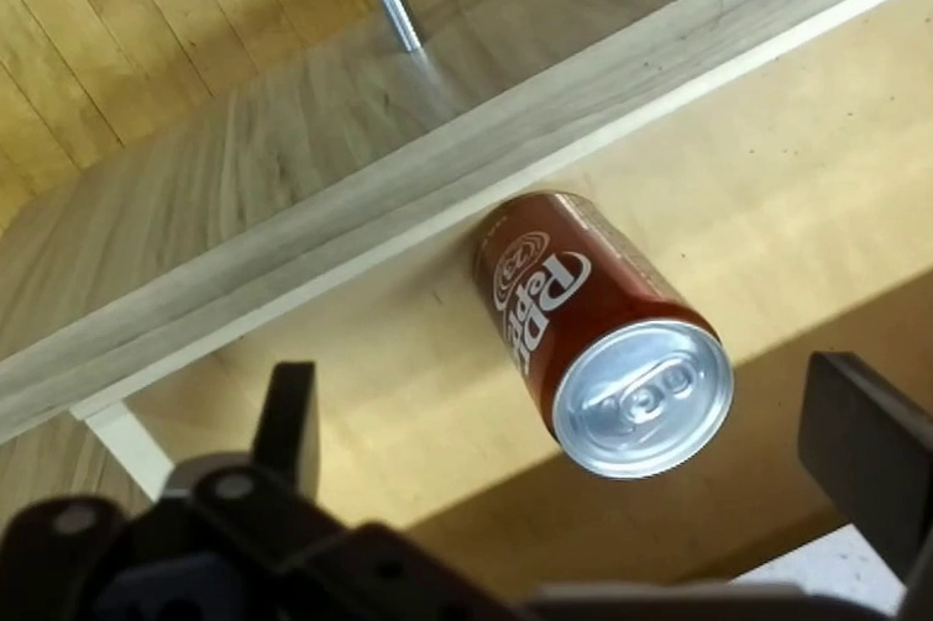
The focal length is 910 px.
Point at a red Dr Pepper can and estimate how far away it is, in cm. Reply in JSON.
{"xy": [616, 352], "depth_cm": 26.2}
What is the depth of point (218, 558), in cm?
11.1
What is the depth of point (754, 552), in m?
0.43
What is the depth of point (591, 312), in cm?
26.6
